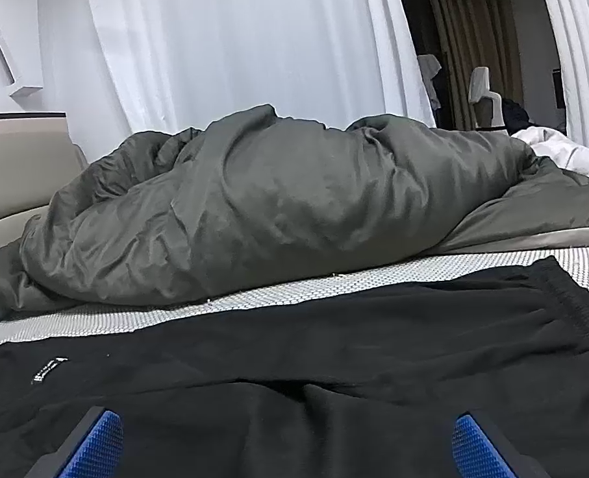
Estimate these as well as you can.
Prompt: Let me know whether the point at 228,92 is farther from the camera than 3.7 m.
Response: No

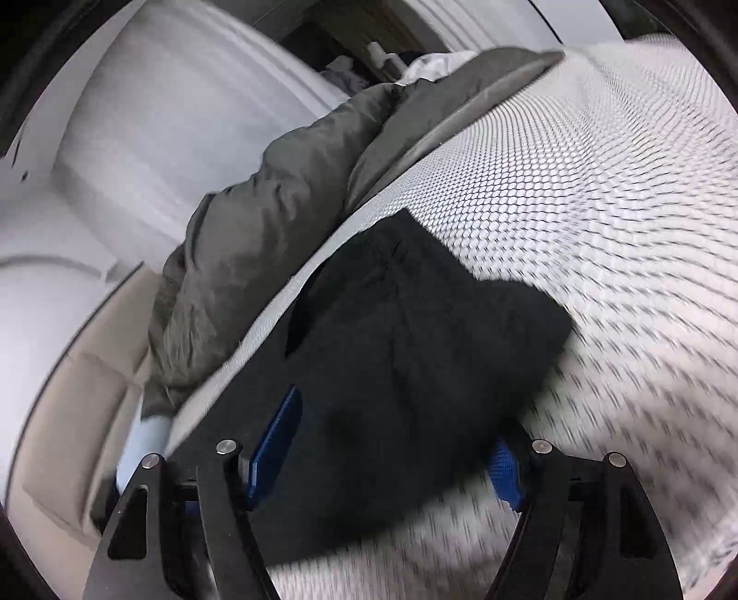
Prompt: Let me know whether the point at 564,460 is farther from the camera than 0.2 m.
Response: No

